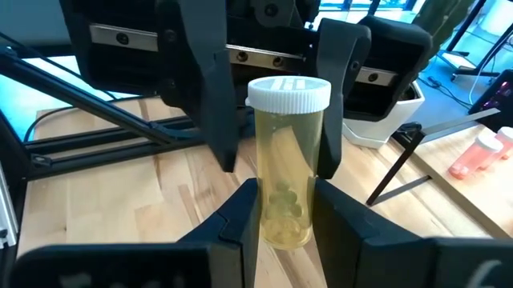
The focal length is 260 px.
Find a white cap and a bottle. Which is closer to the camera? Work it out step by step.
White cap: at (280, 94), depth ≈ 8.0 cm
Bottle: at (486, 146), depth ≈ 30.6 cm
Compare the depths: 8.0 < 30.6
Closer: white cap
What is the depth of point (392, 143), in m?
0.613
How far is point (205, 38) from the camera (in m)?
0.102
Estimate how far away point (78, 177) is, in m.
0.419
